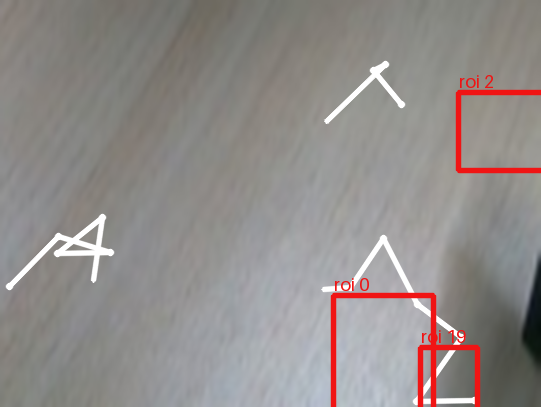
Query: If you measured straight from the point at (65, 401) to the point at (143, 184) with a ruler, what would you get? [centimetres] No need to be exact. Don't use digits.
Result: Three centimetres.
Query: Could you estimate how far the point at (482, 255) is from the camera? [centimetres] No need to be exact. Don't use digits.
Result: Eleven centimetres.
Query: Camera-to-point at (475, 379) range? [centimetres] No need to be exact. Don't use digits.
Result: Eleven centimetres.
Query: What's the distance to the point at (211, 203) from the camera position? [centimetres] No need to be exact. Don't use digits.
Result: Eleven centimetres.
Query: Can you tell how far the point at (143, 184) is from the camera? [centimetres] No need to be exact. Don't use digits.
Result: Ten centimetres.
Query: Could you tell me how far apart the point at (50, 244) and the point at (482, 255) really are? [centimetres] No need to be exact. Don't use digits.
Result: Five centimetres.
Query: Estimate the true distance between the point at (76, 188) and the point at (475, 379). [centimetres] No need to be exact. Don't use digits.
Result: Five centimetres.
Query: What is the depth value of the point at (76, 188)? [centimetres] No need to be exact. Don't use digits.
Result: Ten centimetres.
